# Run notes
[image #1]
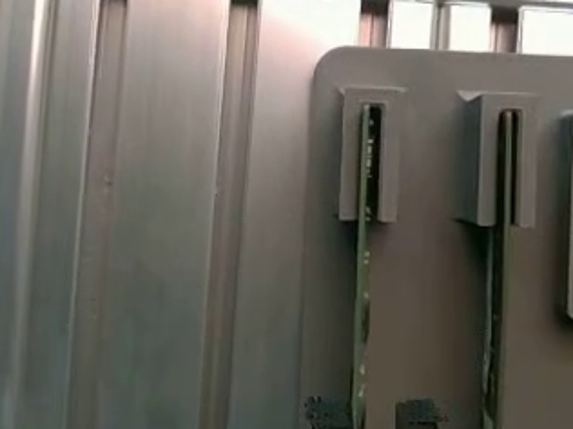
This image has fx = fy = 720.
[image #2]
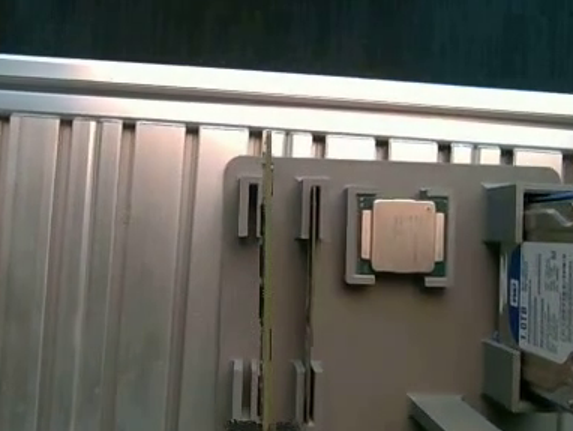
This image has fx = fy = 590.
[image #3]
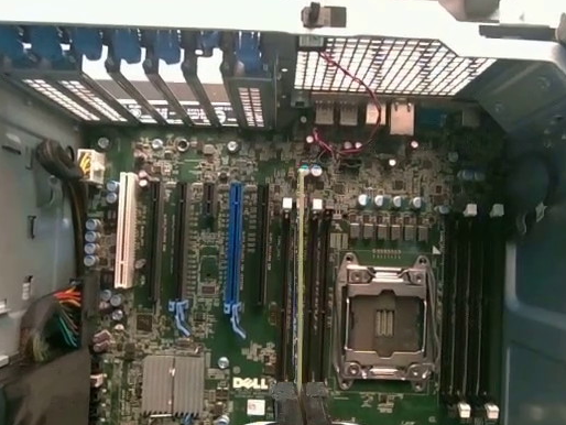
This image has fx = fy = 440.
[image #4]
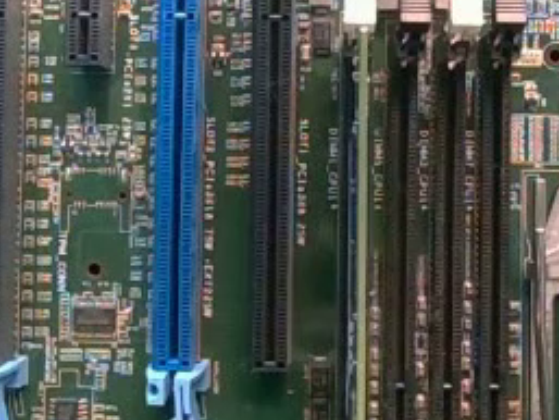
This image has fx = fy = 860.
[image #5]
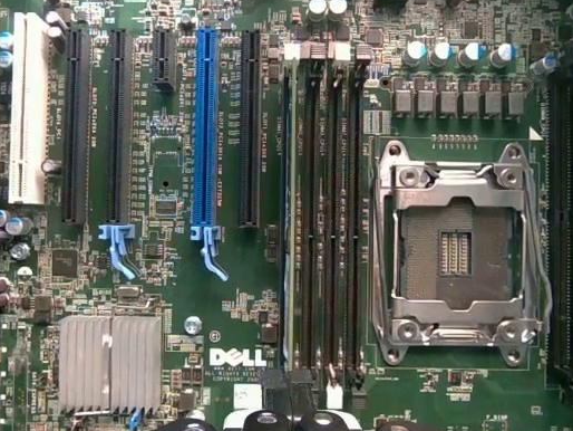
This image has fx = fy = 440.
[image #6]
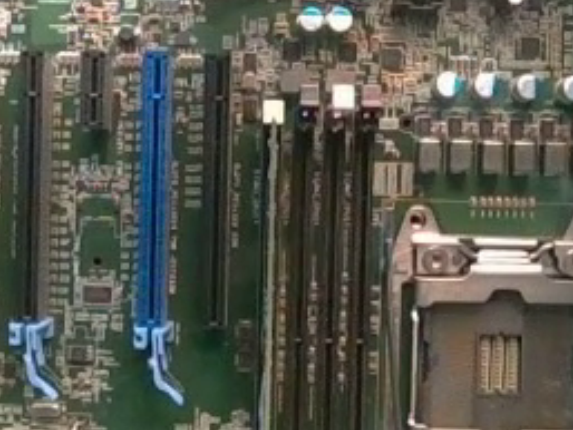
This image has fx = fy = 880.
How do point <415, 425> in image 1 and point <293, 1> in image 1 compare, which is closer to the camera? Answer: point <415, 425> in image 1
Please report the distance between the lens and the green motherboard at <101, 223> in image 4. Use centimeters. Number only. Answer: 19.6
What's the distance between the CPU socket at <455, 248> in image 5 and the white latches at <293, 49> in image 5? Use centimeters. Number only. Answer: 11.7
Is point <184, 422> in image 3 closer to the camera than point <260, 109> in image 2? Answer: Yes.
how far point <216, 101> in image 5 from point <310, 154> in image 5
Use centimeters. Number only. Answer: 5.0
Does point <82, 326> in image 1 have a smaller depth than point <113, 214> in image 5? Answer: No.
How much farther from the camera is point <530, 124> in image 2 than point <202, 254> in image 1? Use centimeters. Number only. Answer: 17.6
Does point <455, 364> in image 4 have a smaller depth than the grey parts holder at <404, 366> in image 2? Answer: Yes.
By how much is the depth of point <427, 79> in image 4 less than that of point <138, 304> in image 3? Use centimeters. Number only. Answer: 14.1
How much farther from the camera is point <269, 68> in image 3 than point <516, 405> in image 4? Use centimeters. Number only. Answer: 4.0
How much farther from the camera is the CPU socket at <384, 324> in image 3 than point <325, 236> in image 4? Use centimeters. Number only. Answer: 13.5
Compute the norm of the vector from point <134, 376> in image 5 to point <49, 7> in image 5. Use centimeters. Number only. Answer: 18.0
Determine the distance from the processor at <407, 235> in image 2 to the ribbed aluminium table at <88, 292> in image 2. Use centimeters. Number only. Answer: 19.8
